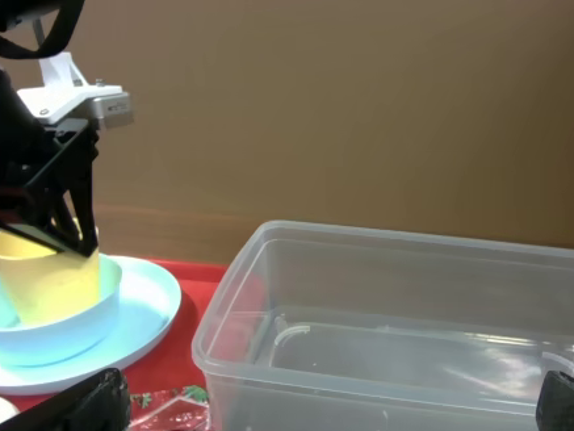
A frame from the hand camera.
How far should the end effector advance along its axis to be level with the light blue plate located at (x=149, y=289)?
Answer: 28.7cm.
How far should the end effector advance along its axis to be level with the pale blue bowl located at (x=26, y=346)?
Answer: 16.8cm.
How far should the end effector advance along its axis to be level with the red tray located at (x=167, y=371)?
Answer: 18.9cm.
How far should the end effector advance along its axis to be level with the small yellow cup located at (x=50, y=279)?
Answer: 20.1cm.
